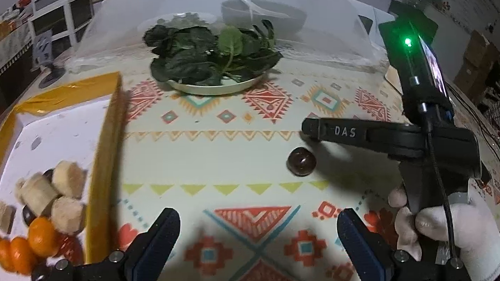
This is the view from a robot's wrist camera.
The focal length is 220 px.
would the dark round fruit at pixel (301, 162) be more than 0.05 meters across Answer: no
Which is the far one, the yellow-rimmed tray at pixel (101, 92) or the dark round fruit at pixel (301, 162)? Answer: That's the yellow-rimmed tray.
